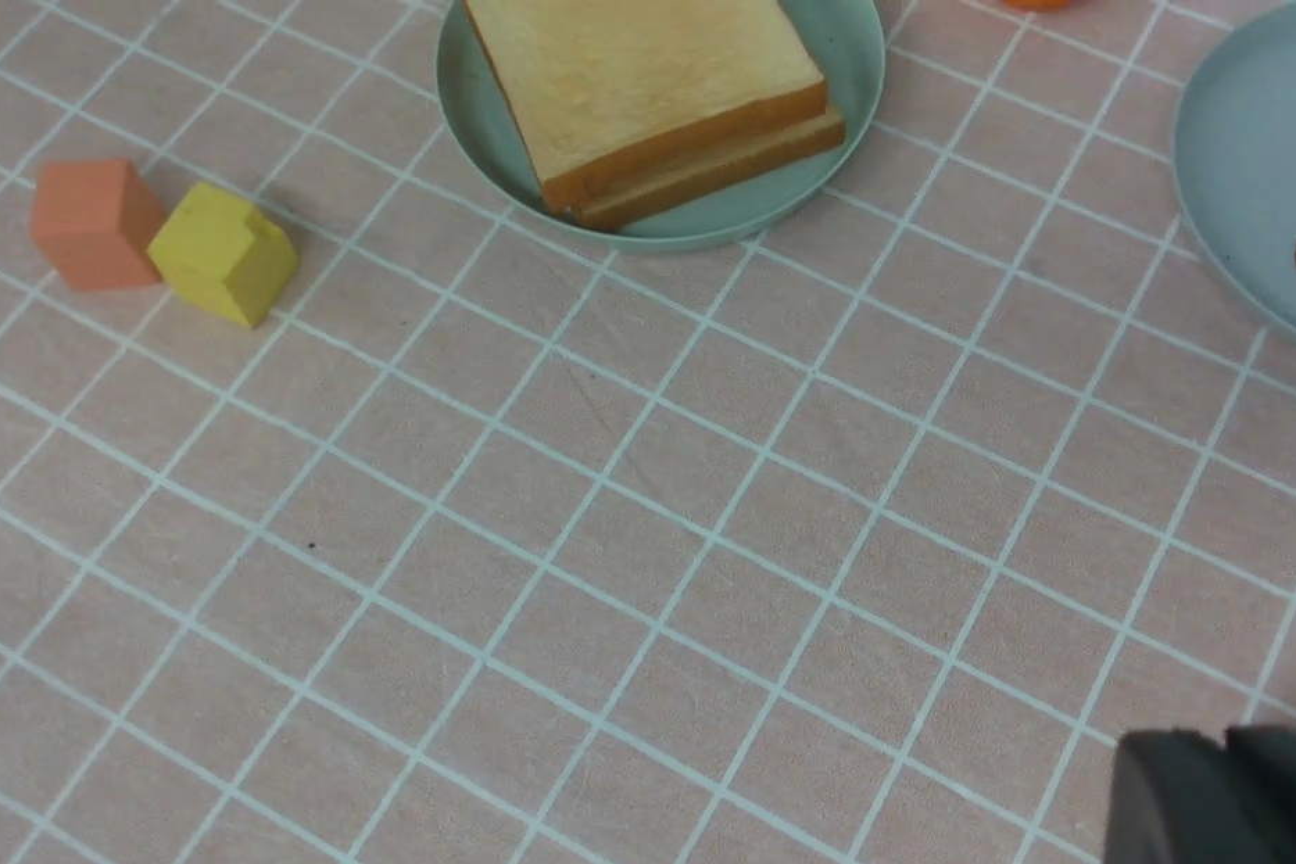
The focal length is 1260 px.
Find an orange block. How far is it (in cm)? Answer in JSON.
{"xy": [99, 210], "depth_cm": 48.2}
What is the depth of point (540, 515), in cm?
46.9
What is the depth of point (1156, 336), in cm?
49.5
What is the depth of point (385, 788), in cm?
43.1
